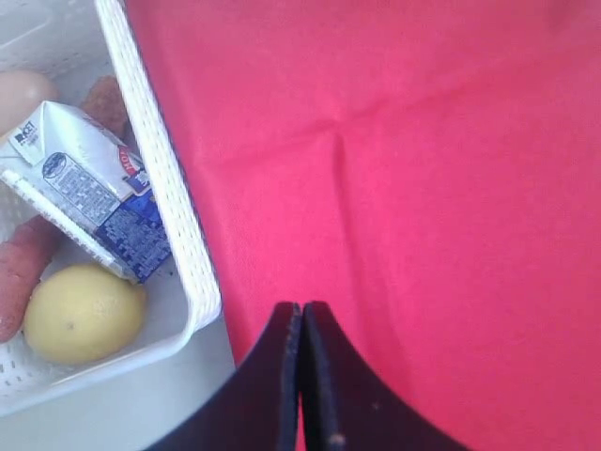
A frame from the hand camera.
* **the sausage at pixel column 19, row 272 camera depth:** 27 centimetres
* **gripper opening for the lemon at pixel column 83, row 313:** 6 centimetres
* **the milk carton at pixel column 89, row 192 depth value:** 25 centimetres
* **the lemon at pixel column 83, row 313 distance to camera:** 25 centimetres
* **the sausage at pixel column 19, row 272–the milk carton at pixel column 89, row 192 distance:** 7 centimetres
